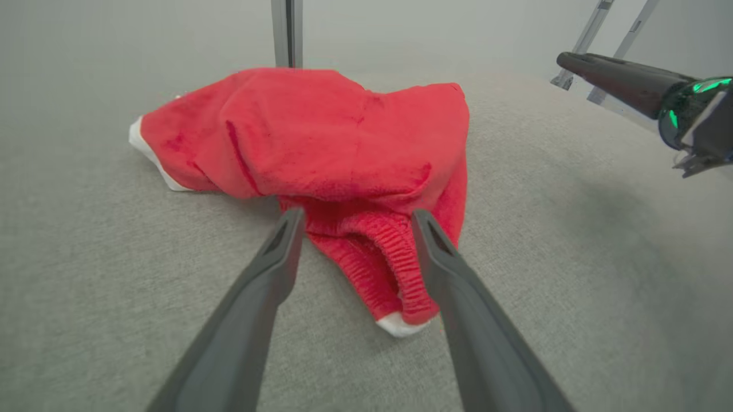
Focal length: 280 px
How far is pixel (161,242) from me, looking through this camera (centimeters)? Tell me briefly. It's roughly 16.5 centimeters from the lens.
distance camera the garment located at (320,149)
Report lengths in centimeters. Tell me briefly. I'd estimate 14.5 centimeters.
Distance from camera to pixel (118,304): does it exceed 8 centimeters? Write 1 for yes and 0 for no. 1
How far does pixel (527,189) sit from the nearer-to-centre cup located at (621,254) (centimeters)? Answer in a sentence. I'd need a view that shows the nearer-to-centre cup, and this one doesn't.
